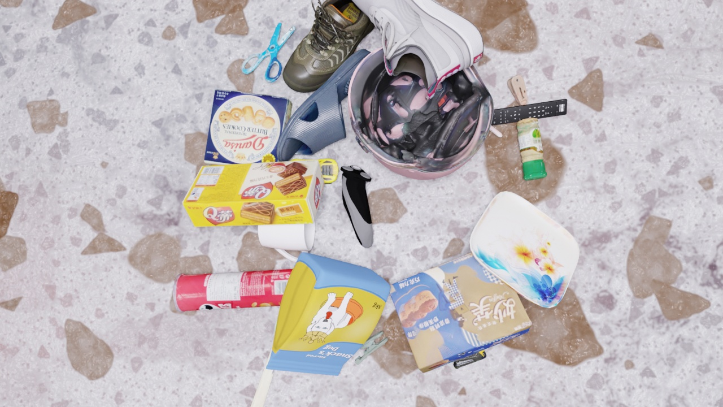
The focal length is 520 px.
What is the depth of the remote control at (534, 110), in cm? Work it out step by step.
Opposite edges: (492, 117), (566, 106)
Real size across the view ~ 14.0 cm
Apparent size = sqrt((566 - 492)**2 + (117 - 106)**2) = 75 px
Distance = focal length * real size / apparent size = 520 * 14.0 / 75 = 97.1 cm
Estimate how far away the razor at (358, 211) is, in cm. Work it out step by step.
Opposite edges: (356, 166), (361, 245)
Real size across the view ~ 14.8 cm
Apparent size = sqrt((361 - 356)**2 + (245 - 166)**2) = 79 px
Distance = focal length * real size / apparent size = 520 * 14.8 / 79 = 97.4 cm
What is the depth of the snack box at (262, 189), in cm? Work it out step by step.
Opposite edges: (184, 197), (322, 192)
Real size across the view ~ 24.8 cm
Apparent size = sqrt((322 - 184)**2 + (197 - 192)**2) = 138 px
Distance = focal length * real size / apparent size = 520 * 24.8 / 138 = 93.4 cm
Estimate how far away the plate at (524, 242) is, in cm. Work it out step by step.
Opposite edges: (480, 216), (570, 281)
Real size across the view ~ 19.5 cm
Apparent size = sqrt((570 - 480)**2 + (281 - 216)**2) = 111 px
Distance = focal length * real size / apparent size = 520 * 19.5 / 111 = 91.4 cm
